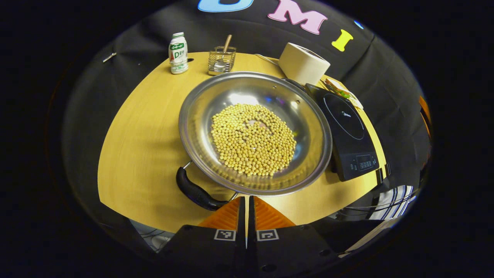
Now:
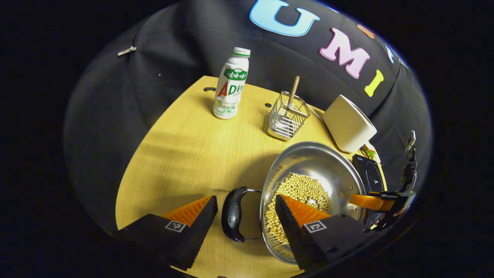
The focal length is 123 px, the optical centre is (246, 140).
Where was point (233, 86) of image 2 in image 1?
[176, 53]
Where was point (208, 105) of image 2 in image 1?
[169, 70]
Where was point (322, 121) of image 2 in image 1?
[276, 65]
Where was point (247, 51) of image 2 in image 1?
[181, 32]
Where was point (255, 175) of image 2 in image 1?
hidden
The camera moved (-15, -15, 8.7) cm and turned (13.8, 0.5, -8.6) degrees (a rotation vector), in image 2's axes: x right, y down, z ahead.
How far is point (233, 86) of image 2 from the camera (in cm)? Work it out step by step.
Match in image 1: (176, 53)
Lens distortion: too large to triangulate
Depth ≈ 22.3 cm
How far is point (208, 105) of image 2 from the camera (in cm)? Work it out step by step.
Match in image 1: (169, 70)
Lens distortion: too large to triangulate
Depth ≈ 31.2 cm
